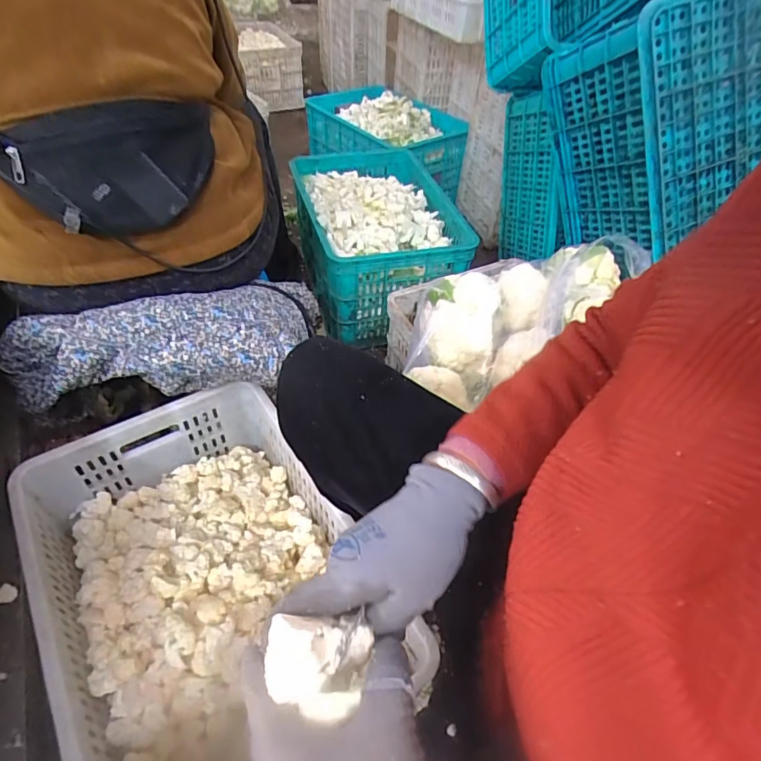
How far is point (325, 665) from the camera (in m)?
0.262
